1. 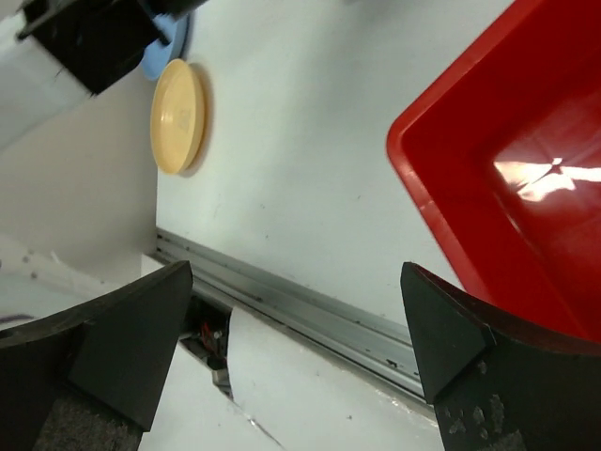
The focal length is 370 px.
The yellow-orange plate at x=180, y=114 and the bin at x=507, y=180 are 595 mm apart.
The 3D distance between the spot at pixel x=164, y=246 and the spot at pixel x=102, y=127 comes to 272 mm.
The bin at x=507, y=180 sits 259 mm from the camera.
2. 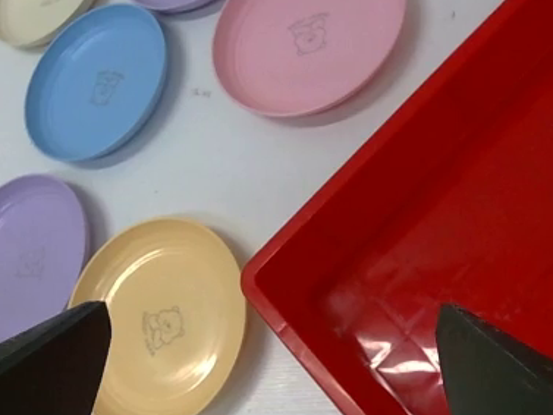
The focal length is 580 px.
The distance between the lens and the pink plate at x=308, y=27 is 589 mm.
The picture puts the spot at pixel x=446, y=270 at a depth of 446 mm.
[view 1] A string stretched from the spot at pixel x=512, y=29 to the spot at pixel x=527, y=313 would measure 154 mm.
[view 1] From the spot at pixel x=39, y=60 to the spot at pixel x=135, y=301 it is 230 mm.
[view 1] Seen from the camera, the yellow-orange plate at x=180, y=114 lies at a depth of 683 mm.
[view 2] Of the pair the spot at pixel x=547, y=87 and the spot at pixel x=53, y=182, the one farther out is the spot at pixel x=53, y=182.
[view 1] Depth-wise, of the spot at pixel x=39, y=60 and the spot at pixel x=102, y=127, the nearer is the spot at pixel x=39, y=60.
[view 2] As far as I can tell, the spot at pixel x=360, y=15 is 568 mm from the camera.
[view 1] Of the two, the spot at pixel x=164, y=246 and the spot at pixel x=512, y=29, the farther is the spot at pixel x=164, y=246.
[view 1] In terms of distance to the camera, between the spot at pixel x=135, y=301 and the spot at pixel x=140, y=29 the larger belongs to the spot at pixel x=140, y=29.
